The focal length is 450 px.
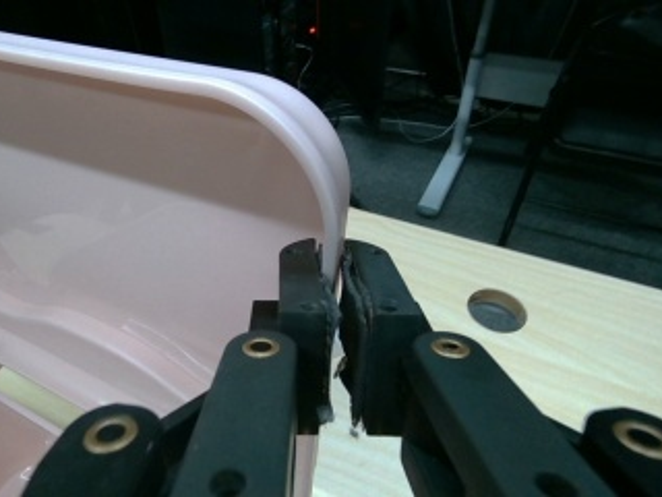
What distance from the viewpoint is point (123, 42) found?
1.34 meters

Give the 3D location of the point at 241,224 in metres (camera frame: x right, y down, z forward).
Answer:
(-0.028, -0.007, 0.137)

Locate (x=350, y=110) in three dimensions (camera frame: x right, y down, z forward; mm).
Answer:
(83, -615, 2023)

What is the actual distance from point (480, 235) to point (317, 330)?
1.48 metres

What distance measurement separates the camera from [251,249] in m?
0.14

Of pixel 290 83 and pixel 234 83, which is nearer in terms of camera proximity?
pixel 234 83

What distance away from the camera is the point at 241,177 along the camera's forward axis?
0.402 feet

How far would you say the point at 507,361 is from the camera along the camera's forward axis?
37.4cm

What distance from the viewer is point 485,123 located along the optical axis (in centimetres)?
191.9

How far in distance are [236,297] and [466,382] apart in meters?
0.11

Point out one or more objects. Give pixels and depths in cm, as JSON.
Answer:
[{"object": "lid", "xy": [112, 208], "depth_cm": 16.3}]

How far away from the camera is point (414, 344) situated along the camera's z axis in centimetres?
7.3

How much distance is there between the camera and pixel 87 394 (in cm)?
19.7

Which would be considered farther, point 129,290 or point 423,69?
point 423,69

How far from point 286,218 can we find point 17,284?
0.17 meters

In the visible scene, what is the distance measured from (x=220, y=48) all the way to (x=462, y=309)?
4.383 feet

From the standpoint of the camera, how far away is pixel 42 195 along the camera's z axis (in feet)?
0.57
